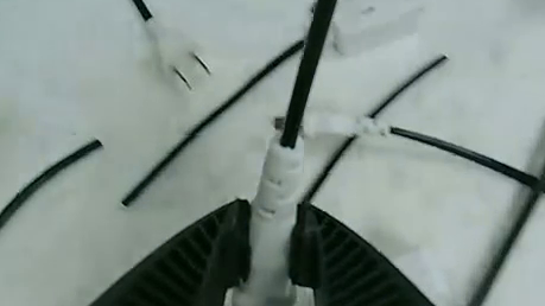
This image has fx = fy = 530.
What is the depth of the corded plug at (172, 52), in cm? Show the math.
Physical span ≈ 2.4 cm
Endpoints: (156, 62), (193, 42)
Span in the image = √((193 − 156)² + (62 − 42)²) = 42 px
Depth = focal length × physical span / span in the image = 530 × 2.4 / 42 = 30.3 cm
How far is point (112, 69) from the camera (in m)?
0.309
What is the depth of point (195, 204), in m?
0.265
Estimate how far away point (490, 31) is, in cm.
28.8
